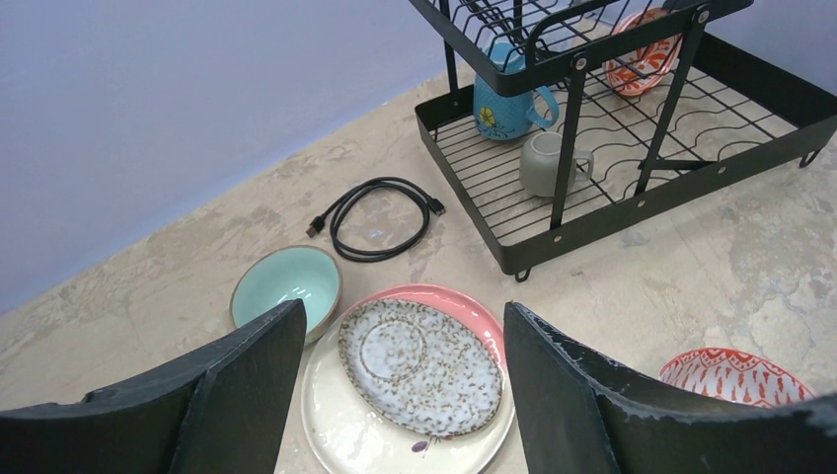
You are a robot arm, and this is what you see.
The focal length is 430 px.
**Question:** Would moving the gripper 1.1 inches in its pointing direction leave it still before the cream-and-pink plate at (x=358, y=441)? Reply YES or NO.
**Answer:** YES

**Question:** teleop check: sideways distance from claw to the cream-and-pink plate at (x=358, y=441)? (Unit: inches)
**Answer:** 2.0 inches to the left

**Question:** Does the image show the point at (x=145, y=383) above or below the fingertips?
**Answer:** below

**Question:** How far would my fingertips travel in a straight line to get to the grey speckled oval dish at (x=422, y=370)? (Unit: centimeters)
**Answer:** 27.9 centimeters

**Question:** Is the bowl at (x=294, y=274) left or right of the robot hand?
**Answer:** left

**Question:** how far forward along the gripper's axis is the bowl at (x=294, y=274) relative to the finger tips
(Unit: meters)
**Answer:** 0.205 meters

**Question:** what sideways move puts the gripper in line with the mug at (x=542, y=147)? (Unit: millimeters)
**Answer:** 141 millimeters to the right

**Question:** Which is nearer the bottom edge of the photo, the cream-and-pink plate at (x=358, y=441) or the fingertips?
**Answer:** the cream-and-pink plate at (x=358, y=441)

